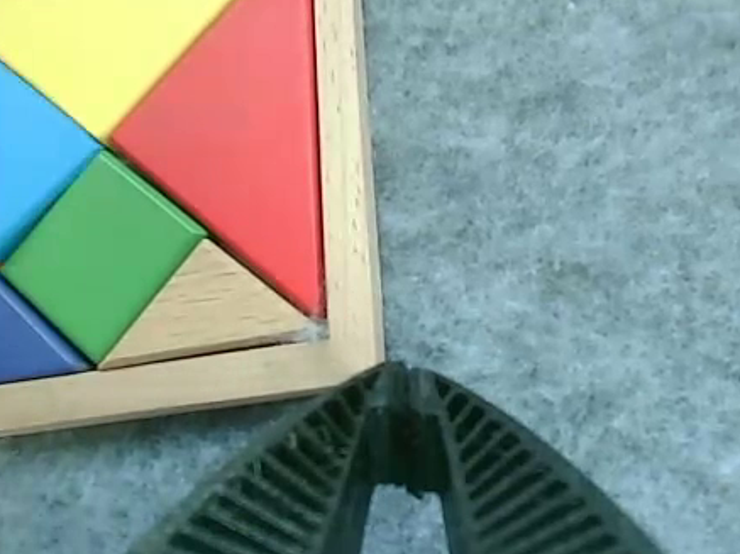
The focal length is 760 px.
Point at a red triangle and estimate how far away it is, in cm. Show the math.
Position in the image: (222, 132)
Opposite edges: (115, 130), (316, 123)
Size in pixels = sqrt((316 - 115)^2 + (130 - 123)^2) = 201 px
Real size ≈ 4.6 cm
Depth = focal length * real size / size in pixels = 760 * 4.6 / 201 = 17.4 cm
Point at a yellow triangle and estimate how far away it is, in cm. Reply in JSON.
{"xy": [90, 36], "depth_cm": 17.8}
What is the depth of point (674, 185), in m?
0.152
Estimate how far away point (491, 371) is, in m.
0.146
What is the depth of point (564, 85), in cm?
16.3
